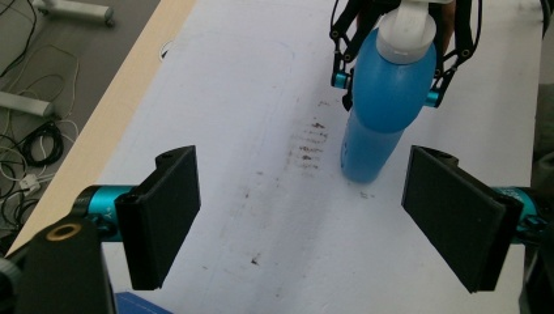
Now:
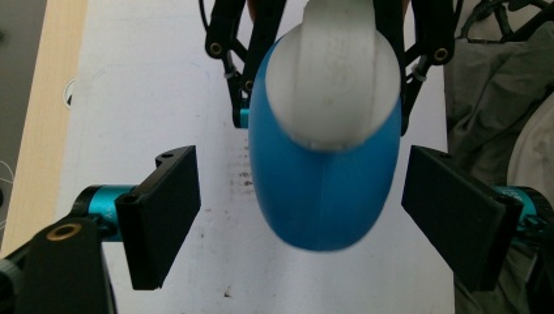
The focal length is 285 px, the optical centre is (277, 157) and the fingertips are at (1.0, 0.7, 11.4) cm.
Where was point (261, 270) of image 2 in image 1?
[298, 246]
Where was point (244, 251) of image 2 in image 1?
[285, 223]
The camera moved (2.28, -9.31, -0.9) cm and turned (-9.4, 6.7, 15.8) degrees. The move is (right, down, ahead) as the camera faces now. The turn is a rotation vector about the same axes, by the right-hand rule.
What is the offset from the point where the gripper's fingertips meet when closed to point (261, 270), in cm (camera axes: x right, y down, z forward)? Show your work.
Same point in image 1: (298, 246)
Lens distortion: small
Corrected for the turn = (298, 246) rotated by (9.4, -6.7, -15.8) degrees = (281, 193)
Parallax in y = 193 - 270 = -77 px
Pixels from centre = 193 - 157 = 36 px
Depth = (focal length × move down - pixels from centre × move ahead) / parallax = (285 × (-9.31) - 36 × (-0.9)) / (-77) = (-2653.35 - (-32.4)) / (-77) = -2620.95 / (-77) = 34.0 cm
Right of the camera ≈ -1.8 cm
Down from the camera ≈ 13.6 cm
Offset = (right, down, depth) - fingertips = (-1.8, 13.6, 34.0) - (1.0, 0.7, 11.4) = (-2.8, 12.9, 22.6) cm
Between the fingers? no
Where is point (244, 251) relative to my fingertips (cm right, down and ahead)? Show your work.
Same point in image 1: (285, 223)
Lens distortion: small
Corrected for the turn = (285, 223) rotated by (9.4, -6.7, -15.8) degrees = (263, 176)
Parallax in y = 176 - 251 = -75 px
Pixels from centre = 176 - 157 = 19 px
Depth = (focal length × move down - pixels from centre × move ahead) / parallax = (285 × (-9.31) - 19 × (-0.9)) / (-75) = (-2653.35 - (-17.1)) / (-75) = -2636.25 / (-75) = 35.1 cm
Right of the camera = (x - centre x) × depth / focal length = (244 - 277) × 35.1 / 285 = -4.1 cm
Down from the camera = (y - centre y) × depth / focal length = (251 - 157) × 35.1 / 285 = 11.6 cm
Offset = (right, down, depth) - fingertips = (-4.1, 11.6, 35.1) - (1.0, 0.7, 11.4) = (-5.1, 10.9, 23.7) cm
Between the fingers? no
